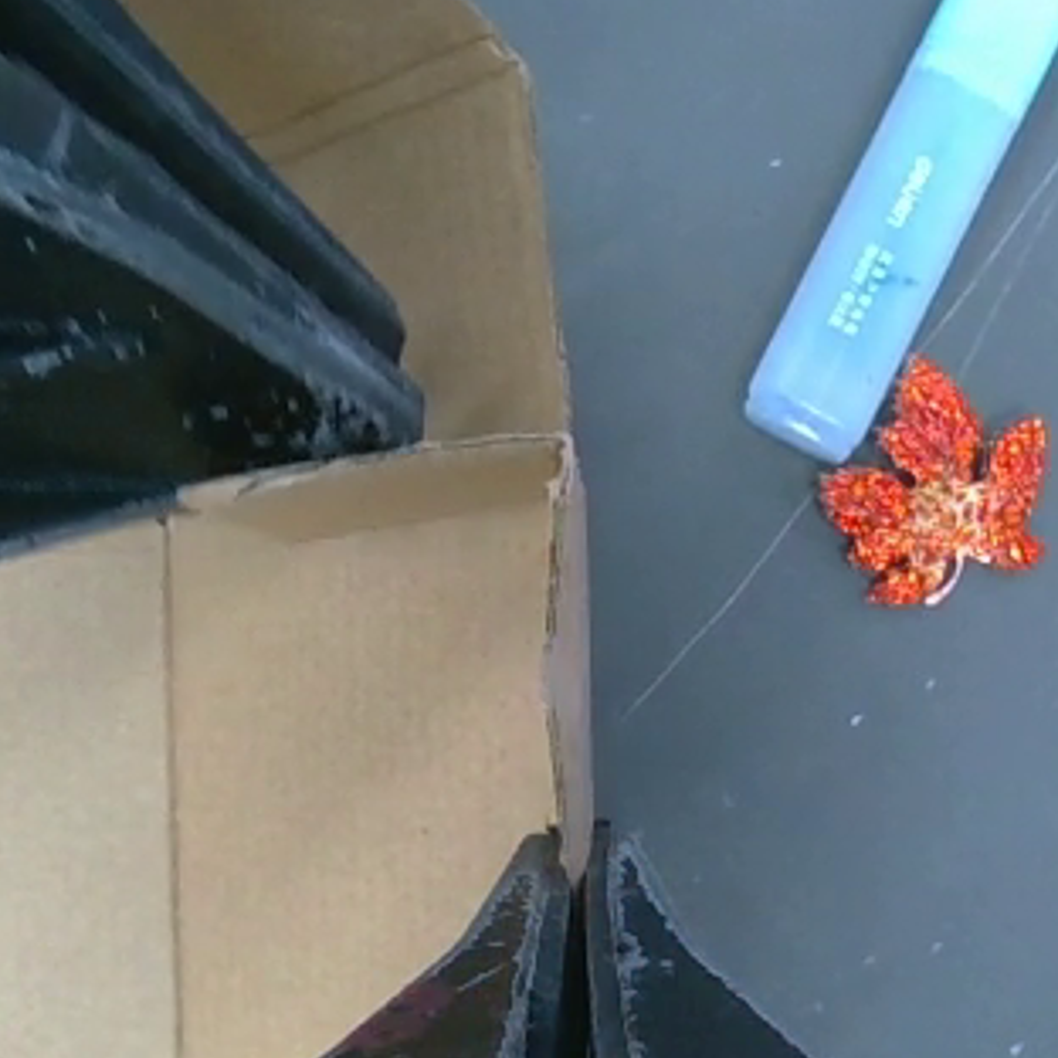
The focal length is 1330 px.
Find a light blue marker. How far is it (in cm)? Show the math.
Position in the image: (998, 28)
Opposite edges: (875, 132), (984, 187)
Apparent span = √((984 - 875)² + (187 - 132)²) = 122 px
Physical span ≈ 2.3 cm
Depth = focal length × physical span / apparent span = 1330 × 2.3 / 122 = 25.1 cm
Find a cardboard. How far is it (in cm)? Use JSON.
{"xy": [100, 822], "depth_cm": 22.1}
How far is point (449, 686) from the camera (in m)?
0.19
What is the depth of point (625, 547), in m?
0.25
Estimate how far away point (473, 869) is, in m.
0.19
